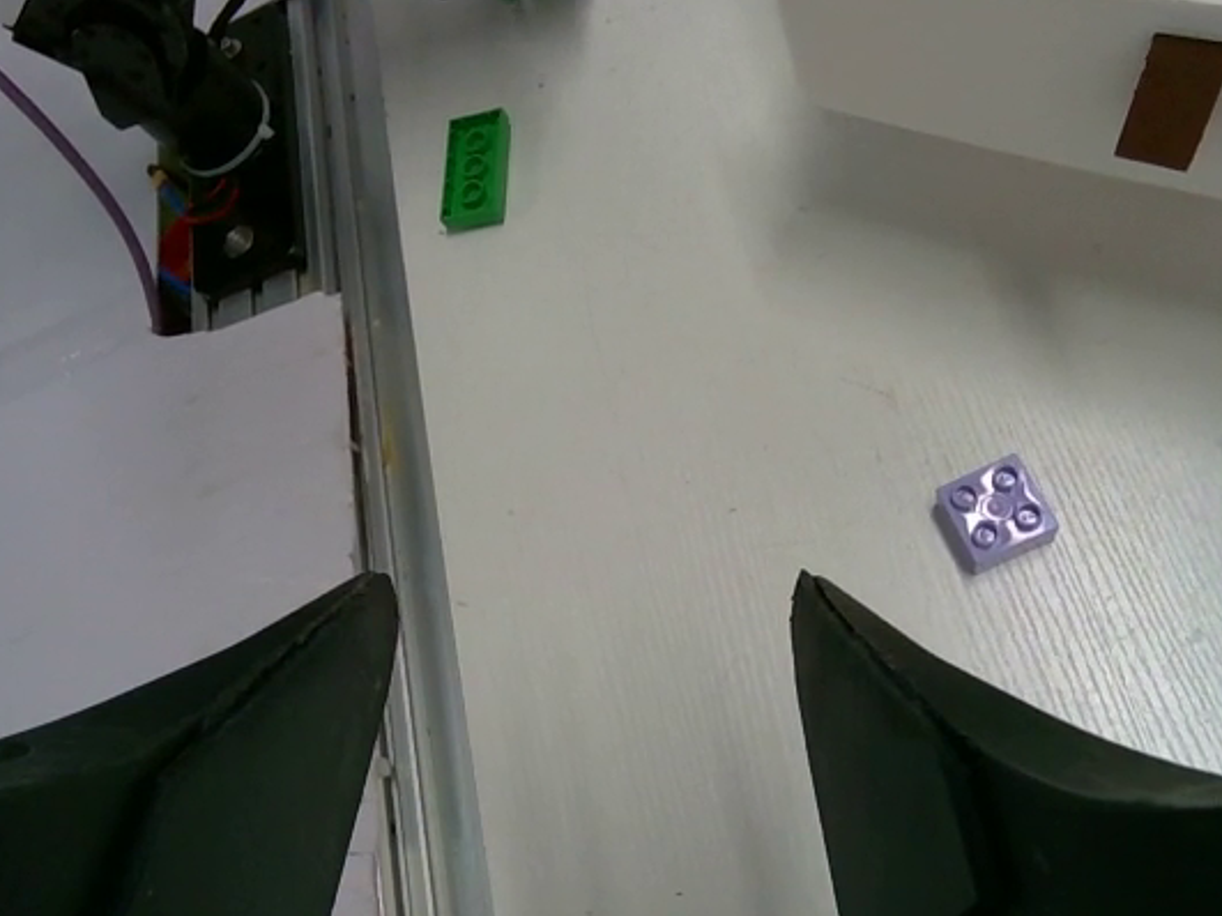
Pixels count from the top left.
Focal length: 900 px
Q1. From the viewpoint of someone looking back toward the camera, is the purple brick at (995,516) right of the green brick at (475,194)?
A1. No

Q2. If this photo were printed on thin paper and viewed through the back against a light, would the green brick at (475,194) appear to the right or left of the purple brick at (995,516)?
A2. Right

